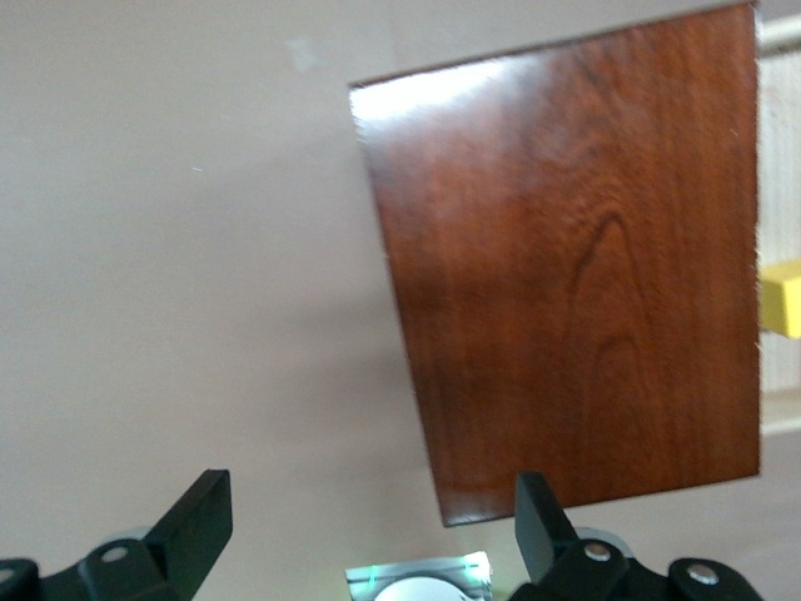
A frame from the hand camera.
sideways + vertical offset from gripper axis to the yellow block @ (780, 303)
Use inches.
right: 12.7 in, then up: 1.7 in
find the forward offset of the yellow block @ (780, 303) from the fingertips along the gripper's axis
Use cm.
approx. 24.1 cm
